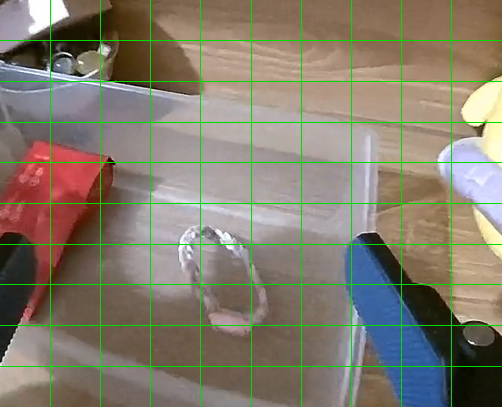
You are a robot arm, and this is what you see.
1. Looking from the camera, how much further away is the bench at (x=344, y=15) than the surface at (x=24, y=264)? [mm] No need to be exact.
214 millimetres
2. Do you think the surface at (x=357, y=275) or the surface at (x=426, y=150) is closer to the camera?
the surface at (x=357, y=275)
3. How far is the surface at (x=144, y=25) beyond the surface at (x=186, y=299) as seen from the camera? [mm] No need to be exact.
97 millimetres
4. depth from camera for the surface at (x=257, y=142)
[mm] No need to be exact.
263 millimetres
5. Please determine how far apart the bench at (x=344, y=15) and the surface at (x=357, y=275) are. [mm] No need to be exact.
255 millimetres
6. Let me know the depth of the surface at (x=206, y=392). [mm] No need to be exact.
146 millimetres
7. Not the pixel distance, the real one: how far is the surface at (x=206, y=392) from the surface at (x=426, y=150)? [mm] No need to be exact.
276 millimetres
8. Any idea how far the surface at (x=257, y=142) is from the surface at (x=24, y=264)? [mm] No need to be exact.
183 millimetres
